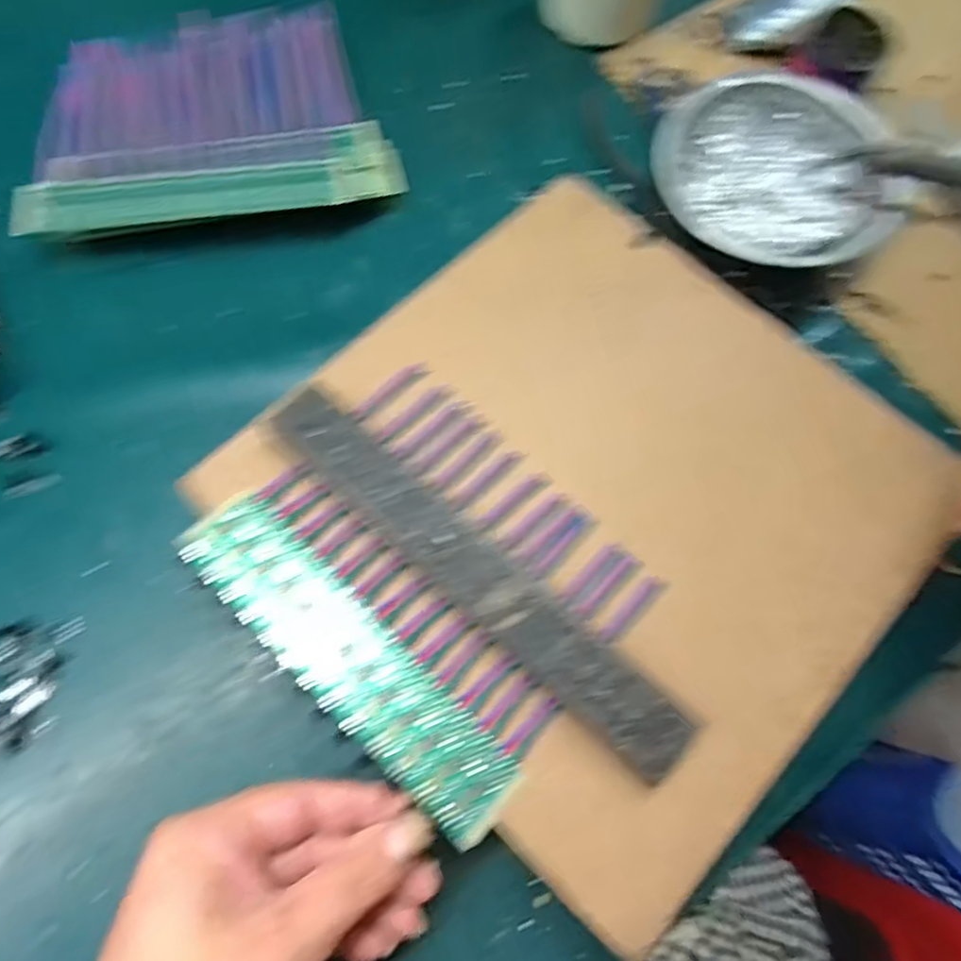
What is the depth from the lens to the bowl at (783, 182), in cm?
39.6
